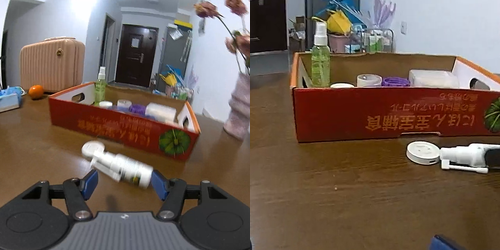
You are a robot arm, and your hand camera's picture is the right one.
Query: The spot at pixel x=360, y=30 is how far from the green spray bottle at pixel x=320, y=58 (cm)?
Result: I get 194.5 cm.
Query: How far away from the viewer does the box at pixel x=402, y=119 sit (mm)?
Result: That's 369 mm.
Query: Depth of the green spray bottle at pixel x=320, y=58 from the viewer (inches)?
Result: The camera is 19.5 in from the green spray bottle at pixel x=320, y=58.
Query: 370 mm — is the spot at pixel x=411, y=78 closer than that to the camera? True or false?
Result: False
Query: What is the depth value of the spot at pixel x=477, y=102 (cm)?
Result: The spot at pixel x=477, y=102 sits about 38.1 cm away.
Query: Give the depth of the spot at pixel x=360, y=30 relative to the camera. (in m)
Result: It's 2.326 m away.
